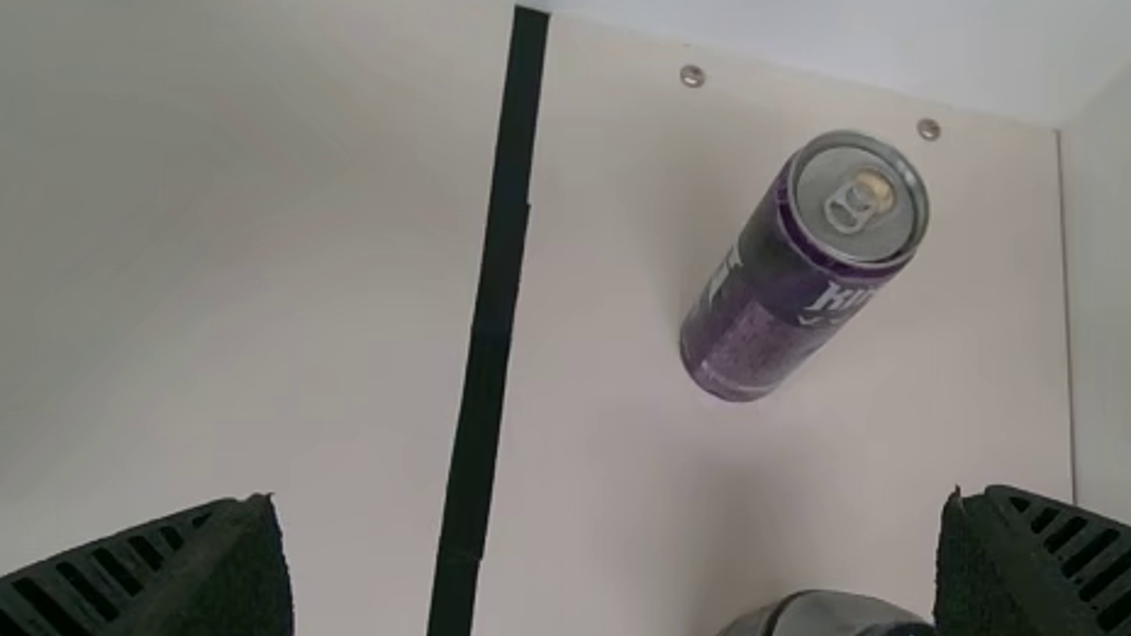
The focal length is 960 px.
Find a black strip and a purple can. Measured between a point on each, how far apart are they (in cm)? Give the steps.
Black strip: at (466, 512), depth ~ 42.8 cm
Purple can: at (839, 225), depth ~ 33.6 cm
Difference across the image ~ 18.5 cm
Depth difference = 42.8 - 33.6 = 9.2 cm
Straight-line distance = sqrt(difference across the image**2 + depth difference**2) = sqrt(18.5**2 + 9.2**2) = 20.7 cm
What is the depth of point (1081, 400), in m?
0.519
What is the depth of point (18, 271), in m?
0.408
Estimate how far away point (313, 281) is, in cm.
43.7
